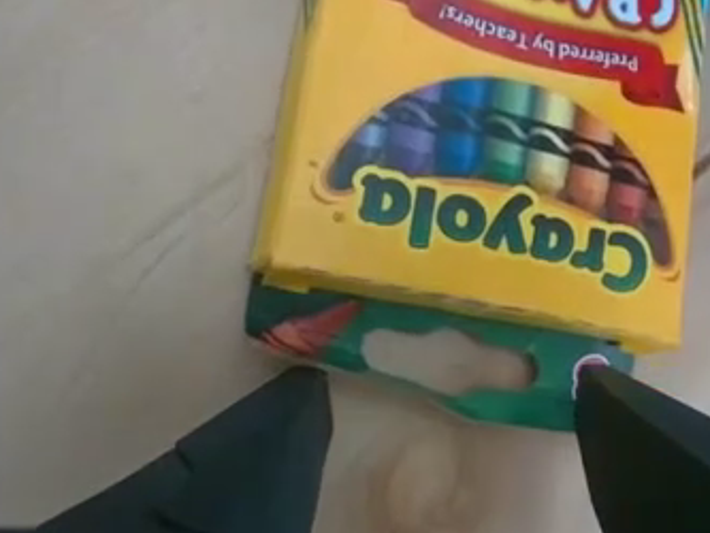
Q1. What distance separates point (x=276, y=416) from the camera?
a) 16.2 centimetres
b) 8.4 centimetres
c) 31.2 centimetres
d) 60.2 centimetres
A1. b)

Q2. Where along the depth axis is point (x=310, y=184), counting from the camera?
a) 6.2 centimetres
b) 4.0 centimetres
c) 9.8 centimetres
A2. c)

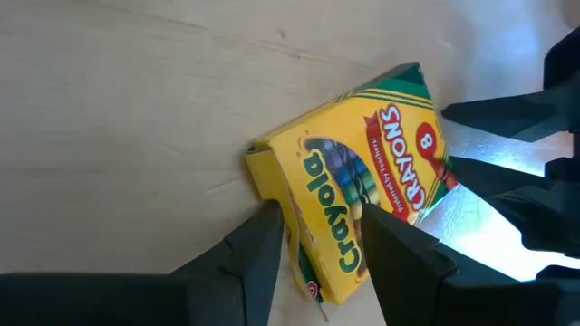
Q3. What distance separates point (x=198, y=42) from the camera?
a) 9.5 centimetres
b) 6.1 centimetres
A3. a)

Q4. Where along the depth axis is point (x=101, y=175), counting from the camera?
a) 4.0 centimetres
b) 31.3 centimetres
c) 15.8 centimetres
d) 8.0 centimetres
A4. d)

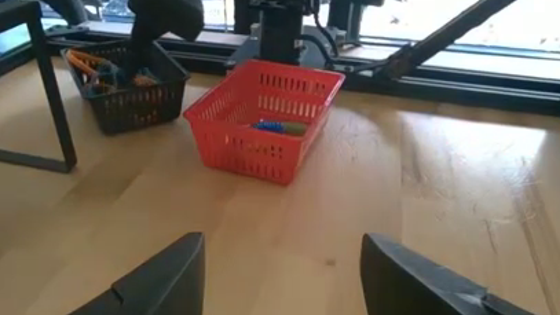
Q5. What distance separates point (x=190, y=102) from the camera?
a) 26.9 centimetres
b) 55.0 centimetres
c) 6.4 centimetres
d) 13.2 centimetres
A5. b)

Q6. Where along the depth axis is point (x=180, y=292), counting from the camera?
a) 16.9 centimetres
b) 7.7 centimetres
c) 11.4 centimetres
d) 5.2 centimetres
A6. b)

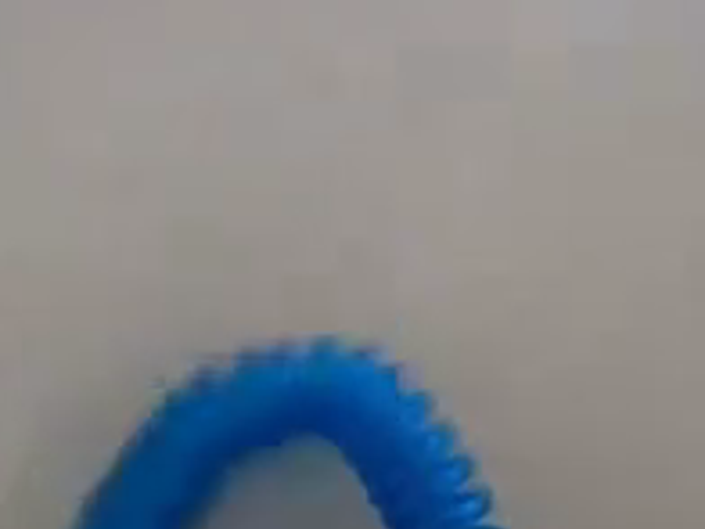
Q7. What distance separates point (x=609, y=70) from the camera?
a) 2.1 centimetres
b) 7.2 centimetres
c) 13.2 centimetres
d) 3.9 centimetres
A7. c)

Q8. Where along the depth axis is point (x=318, y=246), counting from the camera?
a) 80.9 centimetres
b) 43.2 centimetres
c) 12.3 centimetres
d) 23.1 centimetres
A8. c)

